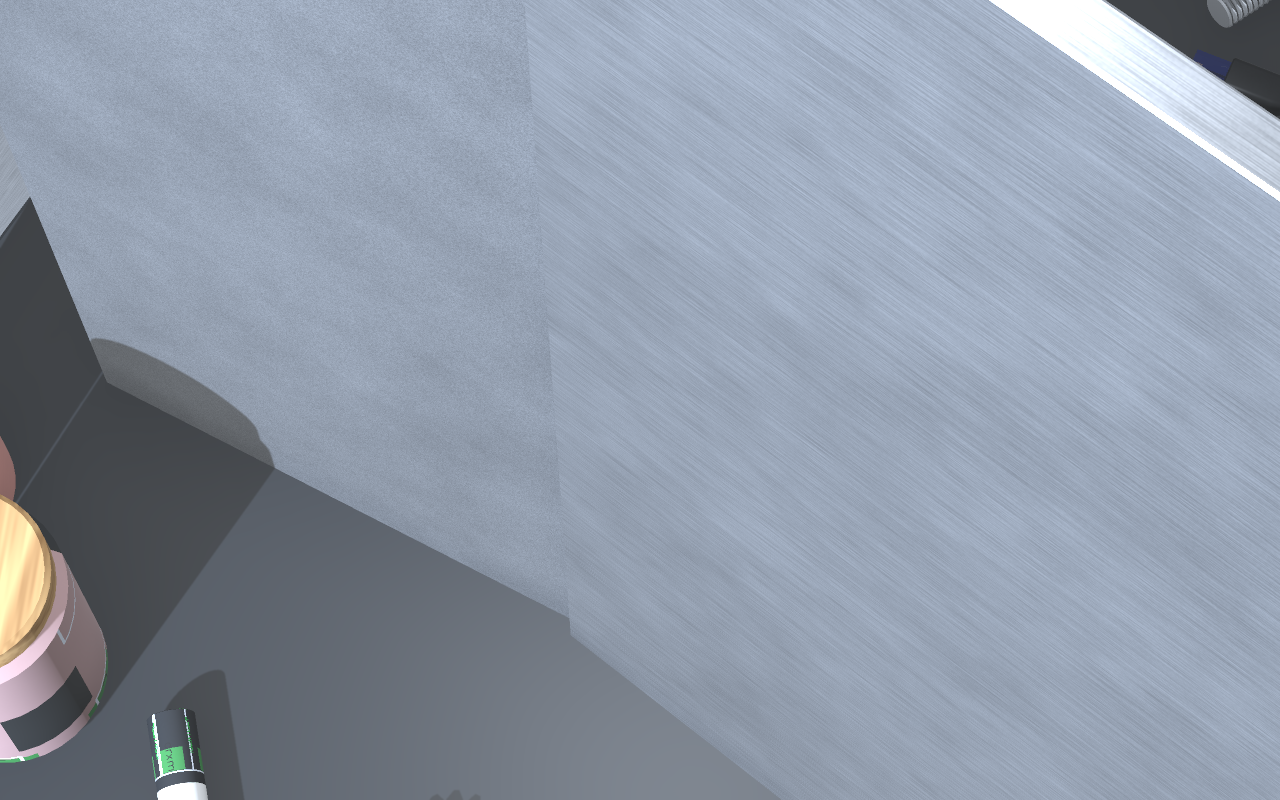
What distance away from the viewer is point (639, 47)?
0.741 m

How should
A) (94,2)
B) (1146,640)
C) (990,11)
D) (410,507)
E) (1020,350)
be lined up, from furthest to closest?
(410,507)
(94,2)
(1146,640)
(1020,350)
(990,11)

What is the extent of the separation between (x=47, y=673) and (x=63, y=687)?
0.024 m

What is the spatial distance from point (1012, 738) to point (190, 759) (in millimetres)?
371

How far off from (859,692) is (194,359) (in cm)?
30.4

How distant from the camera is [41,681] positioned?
1143 mm

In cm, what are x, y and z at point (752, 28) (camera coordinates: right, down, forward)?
(2.4, -8.0, 69.1)

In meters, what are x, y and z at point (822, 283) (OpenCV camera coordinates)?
(0.044, -0.028, 0.777)

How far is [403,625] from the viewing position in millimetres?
1231

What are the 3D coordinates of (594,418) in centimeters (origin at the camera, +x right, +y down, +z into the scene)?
(-1.4, 0.6, 98.9)

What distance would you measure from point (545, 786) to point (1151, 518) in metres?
0.496

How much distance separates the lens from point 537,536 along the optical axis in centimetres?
116.1

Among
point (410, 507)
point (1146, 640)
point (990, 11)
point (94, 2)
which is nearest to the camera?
point (990, 11)

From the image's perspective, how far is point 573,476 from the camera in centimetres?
105.5

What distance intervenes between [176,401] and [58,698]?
13.6 centimetres

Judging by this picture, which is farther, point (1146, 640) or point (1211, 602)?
point (1146, 640)

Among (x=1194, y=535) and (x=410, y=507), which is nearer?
(x=1194, y=535)

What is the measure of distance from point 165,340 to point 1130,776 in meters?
0.436

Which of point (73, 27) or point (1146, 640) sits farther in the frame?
point (73, 27)

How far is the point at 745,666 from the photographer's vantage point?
1.092 metres

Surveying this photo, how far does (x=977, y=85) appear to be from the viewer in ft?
2.099

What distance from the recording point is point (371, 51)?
855 mm

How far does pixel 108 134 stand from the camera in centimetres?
101.6
